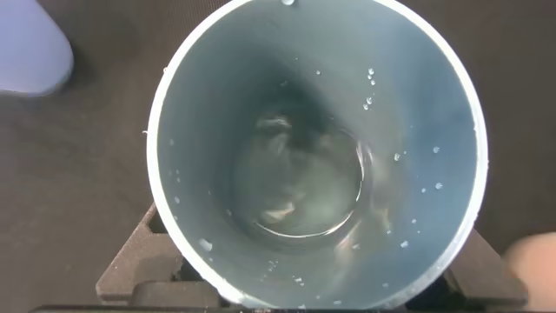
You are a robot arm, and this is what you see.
Input: camera to pixel (538, 286) distance pls
Answer in centimetres. A rough figure will do. Tell me briefly.
Output: Close to 16 centimeters.
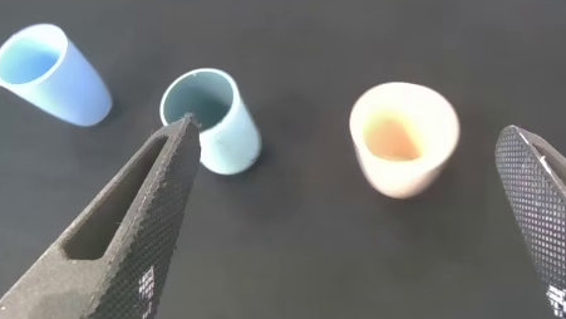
Input: camera to the cream-beige cup at (404, 137) distance pls
Answer in centimetres. A rough figure will do. Tell me briefly.
Output: Close to 37 centimeters.
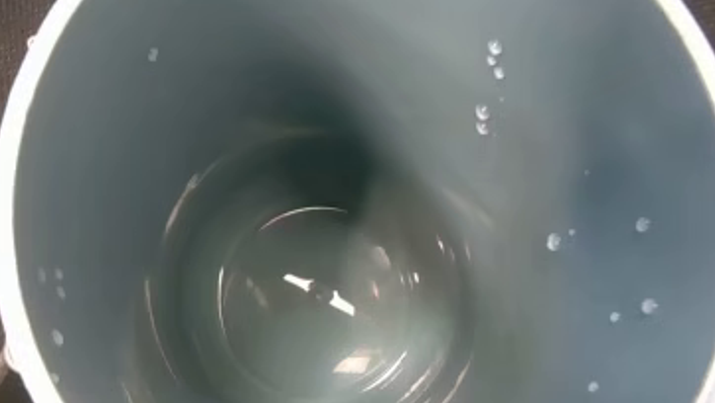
Input: camera to pixel (247, 285) distance pls
Answer in centimetres. A rough figure will do. Tell me briefly.
Output: Close to 15 centimeters.
